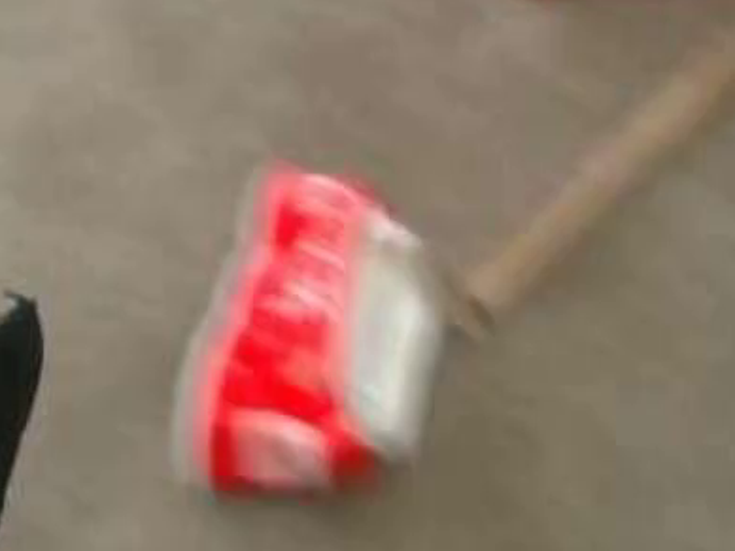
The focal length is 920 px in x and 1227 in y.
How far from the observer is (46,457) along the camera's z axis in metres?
0.462

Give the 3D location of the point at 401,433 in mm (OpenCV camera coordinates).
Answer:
(16, 59, 449)

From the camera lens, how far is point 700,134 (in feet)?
1.855

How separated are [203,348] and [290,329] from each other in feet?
0.210

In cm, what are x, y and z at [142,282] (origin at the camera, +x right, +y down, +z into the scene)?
(-12.9, 0.3, 51.7)

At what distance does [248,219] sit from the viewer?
0.538 meters

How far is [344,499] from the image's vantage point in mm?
449

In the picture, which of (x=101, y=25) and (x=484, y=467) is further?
(x=101, y=25)

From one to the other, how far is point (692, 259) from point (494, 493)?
0.165 metres

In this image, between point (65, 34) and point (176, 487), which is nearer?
point (176, 487)

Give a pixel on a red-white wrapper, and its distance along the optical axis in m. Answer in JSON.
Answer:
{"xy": [308, 331], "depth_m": 0.453}

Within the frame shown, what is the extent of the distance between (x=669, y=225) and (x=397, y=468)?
20.1 cm

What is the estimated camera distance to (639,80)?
1.939 feet

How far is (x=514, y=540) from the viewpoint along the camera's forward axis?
1.437 feet

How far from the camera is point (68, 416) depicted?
18.69 inches

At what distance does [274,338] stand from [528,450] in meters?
0.136

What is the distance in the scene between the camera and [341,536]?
440 mm

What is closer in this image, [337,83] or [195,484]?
[195,484]
